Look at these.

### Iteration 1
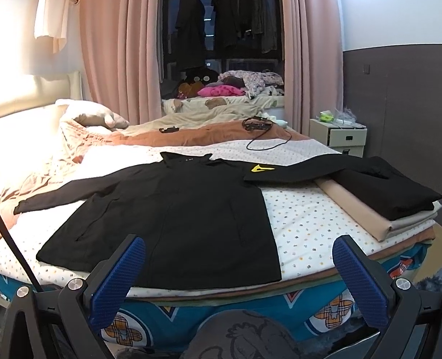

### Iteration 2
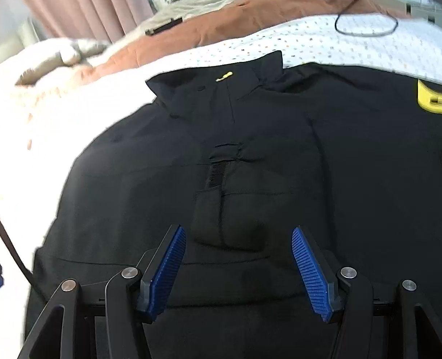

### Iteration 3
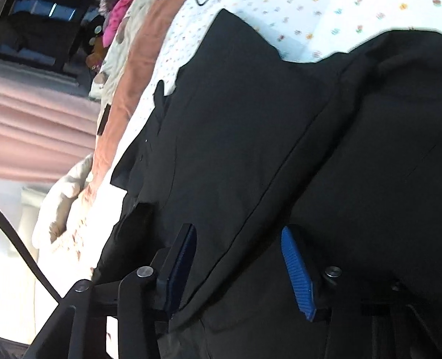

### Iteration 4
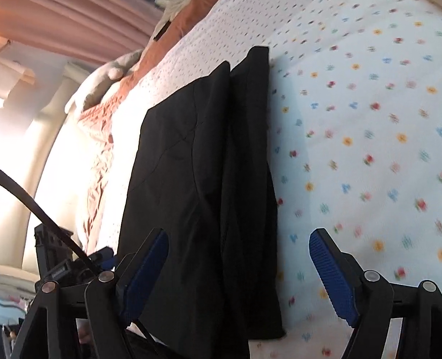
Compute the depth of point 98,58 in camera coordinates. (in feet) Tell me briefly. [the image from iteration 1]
From the lens, point 98,58 is about 5.3 feet away.
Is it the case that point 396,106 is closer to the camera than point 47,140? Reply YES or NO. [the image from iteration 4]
YES.
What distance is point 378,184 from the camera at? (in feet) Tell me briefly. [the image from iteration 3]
Point 378,184 appears at a camera distance of 0.4 feet.
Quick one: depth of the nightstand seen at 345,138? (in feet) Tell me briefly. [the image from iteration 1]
Seen from the camera, the nightstand seen at 345,138 lies at a depth of 5.5 feet.
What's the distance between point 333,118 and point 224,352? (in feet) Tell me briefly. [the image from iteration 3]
The straight-line distance between point 333,118 and point 224,352 is 0.8 feet.
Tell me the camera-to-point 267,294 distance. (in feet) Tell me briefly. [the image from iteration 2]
The depth of point 267,294 is 0.6 feet.
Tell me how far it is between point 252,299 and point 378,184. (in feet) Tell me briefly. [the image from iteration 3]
The distance separating point 252,299 and point 378,184 is roughly 0.4 feet.
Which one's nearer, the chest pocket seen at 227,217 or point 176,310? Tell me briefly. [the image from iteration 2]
Between the chest pocket seen at 227,217 and point 176,310, the lens is nearest to point 176,310.
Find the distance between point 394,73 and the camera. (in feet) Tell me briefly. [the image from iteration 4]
The z-distance from the camera to point 394,73 is 0.5 feet.
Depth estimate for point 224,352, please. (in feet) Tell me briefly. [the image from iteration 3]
Point 224,352 is at a depth of 0.6 feet.
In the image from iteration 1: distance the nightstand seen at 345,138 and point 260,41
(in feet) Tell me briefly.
Point 260,41 lies at a distance from the nightstand seen at 345,138 of about 4.4 feet.
